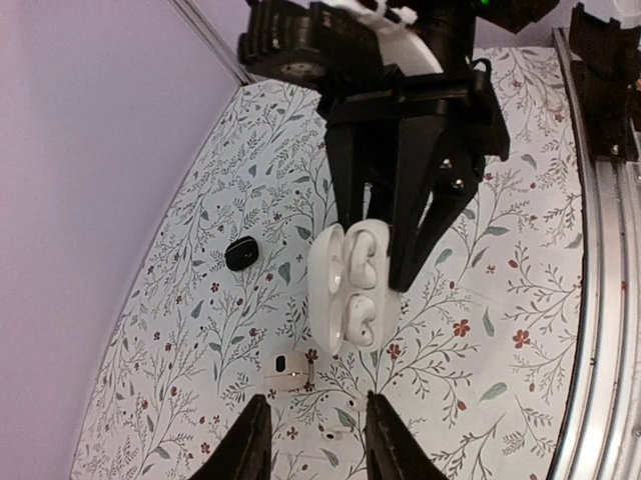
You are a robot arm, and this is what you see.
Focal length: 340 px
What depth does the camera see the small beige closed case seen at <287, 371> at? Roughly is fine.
35 centimetres.
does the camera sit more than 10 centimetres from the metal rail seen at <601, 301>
Yes.
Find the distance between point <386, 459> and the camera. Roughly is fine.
6 centimetres.
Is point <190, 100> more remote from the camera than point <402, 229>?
Yes.
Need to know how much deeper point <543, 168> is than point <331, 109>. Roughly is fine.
17 centimetres.
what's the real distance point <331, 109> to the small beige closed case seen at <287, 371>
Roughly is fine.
28 centimetres.
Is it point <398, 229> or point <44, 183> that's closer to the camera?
Point <398, 229>.
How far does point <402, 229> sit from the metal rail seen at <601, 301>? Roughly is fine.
27 centimetres.
